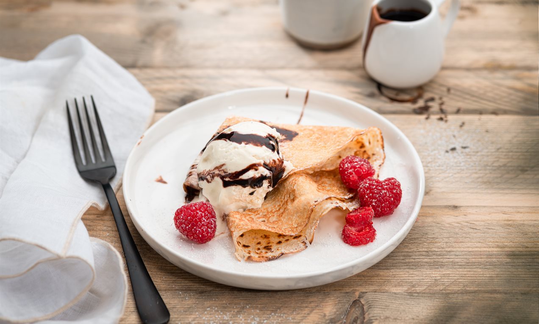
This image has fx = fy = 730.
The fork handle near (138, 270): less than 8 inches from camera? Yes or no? No
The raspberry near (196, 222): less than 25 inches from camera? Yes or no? Yes
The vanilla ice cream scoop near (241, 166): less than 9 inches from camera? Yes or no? No
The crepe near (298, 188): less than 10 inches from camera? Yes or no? No
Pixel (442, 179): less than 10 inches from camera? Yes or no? No
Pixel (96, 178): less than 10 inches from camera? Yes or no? No
